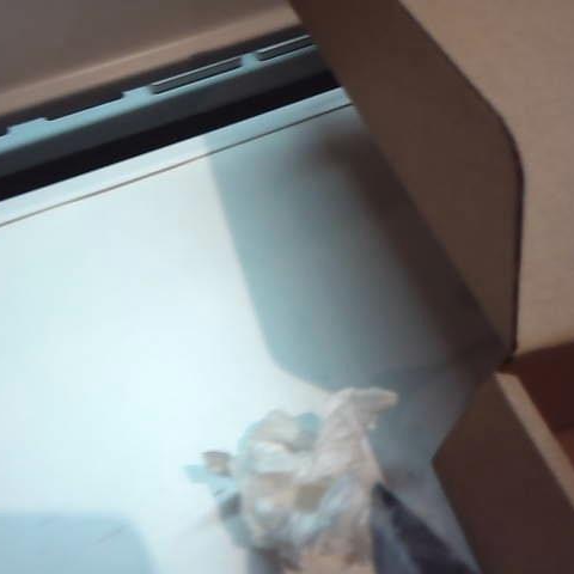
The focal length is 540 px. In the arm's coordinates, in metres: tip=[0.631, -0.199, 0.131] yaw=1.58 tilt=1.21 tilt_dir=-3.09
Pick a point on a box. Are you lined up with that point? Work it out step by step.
Box: at (464, 89)
Going straight down, the gripper lands: below the picture
Offset right in the picture ≈ 0.062 m
Offset up in the picture ≈ 0.068 m
Picture right, in the arm's axes = (cos(yaw), sin(yaw)) = (cos(1.58), sin(1.58)) = (-0.009, 1.000)
Picture up, in the arm's axes = (-sin(yaw), cos(yaw)) = (-1.000, -0.009)
Move = offset right * picture right + offset up * picture up = 0.062 * (-0.009, 1.000) + 0.068 * (-1.000, -0.009) = (-0.069, 0.061) m
New position = tip + move = (0.631, -0.199) + (-0.069, 0.061) = (0.562, -0.138) m
Length of the move = sqrt((-0.069)^2 + 0.061^2) = 0.092 m
Lined up (within 0.02 m)? 0.092 >= 0.02, so no
